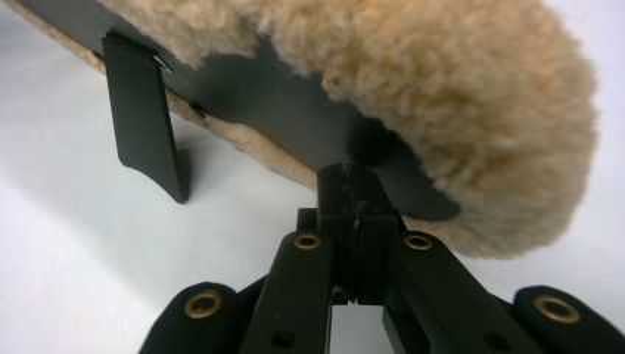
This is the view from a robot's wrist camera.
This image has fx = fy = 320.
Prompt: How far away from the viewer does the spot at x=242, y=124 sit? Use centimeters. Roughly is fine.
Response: Looks like 16cm.

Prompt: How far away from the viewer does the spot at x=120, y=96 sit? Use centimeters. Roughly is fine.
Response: Looks like 15cm.

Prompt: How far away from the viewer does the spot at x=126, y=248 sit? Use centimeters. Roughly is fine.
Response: Looks like 15cm.

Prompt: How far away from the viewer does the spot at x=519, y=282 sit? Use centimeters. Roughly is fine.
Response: Looks like 14cm.

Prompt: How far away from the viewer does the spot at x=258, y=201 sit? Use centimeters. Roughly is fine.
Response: Looks like 16cm.

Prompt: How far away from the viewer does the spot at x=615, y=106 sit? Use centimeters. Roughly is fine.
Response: Looks like 19cm.

